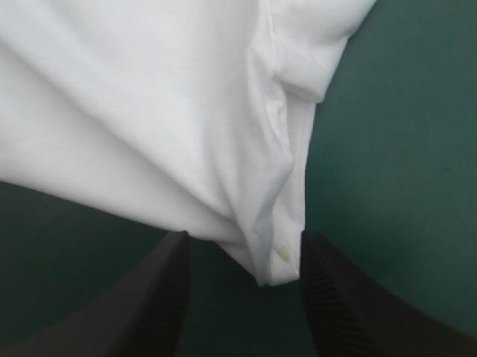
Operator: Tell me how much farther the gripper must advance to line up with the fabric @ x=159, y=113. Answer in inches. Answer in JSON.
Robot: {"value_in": 2}
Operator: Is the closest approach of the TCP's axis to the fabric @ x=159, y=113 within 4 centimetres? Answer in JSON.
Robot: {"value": false}
